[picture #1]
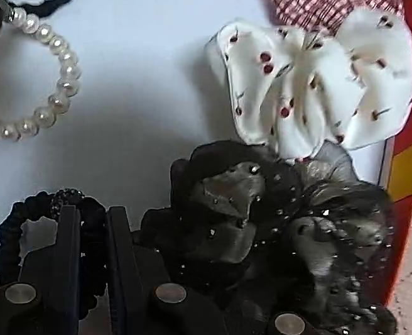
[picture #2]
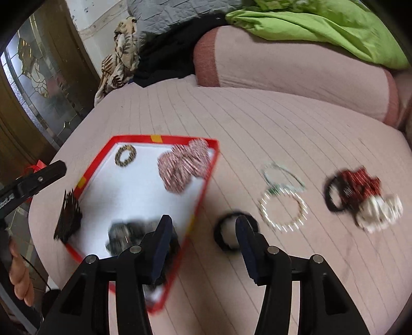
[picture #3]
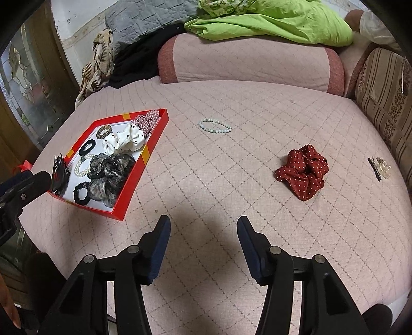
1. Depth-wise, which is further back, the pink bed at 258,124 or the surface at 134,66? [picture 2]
the surface at 134,66
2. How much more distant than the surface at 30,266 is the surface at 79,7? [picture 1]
4.3 inches
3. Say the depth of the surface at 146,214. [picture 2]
8.7 inches
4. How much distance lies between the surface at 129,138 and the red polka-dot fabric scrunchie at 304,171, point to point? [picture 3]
11.3 inches
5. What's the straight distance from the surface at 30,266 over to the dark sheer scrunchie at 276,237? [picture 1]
2.8 inches
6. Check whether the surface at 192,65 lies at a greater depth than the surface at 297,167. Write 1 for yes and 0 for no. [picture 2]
1
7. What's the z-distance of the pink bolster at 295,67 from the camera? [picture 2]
12.2 inches
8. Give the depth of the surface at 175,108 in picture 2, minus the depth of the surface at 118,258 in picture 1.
12.0 inches
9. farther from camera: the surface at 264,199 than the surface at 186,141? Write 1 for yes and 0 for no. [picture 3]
0
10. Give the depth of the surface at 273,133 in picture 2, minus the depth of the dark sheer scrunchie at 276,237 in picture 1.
6.2 inches
